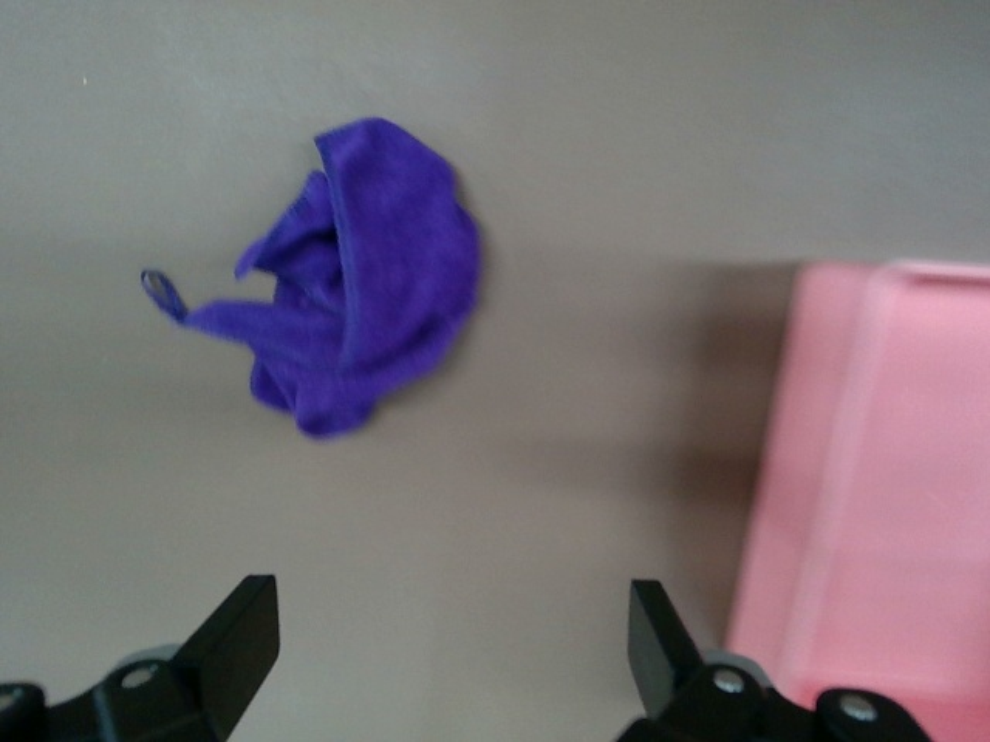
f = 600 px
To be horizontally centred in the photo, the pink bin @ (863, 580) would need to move left.
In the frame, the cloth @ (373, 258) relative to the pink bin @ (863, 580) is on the left.
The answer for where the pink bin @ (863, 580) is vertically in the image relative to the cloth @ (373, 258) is down.
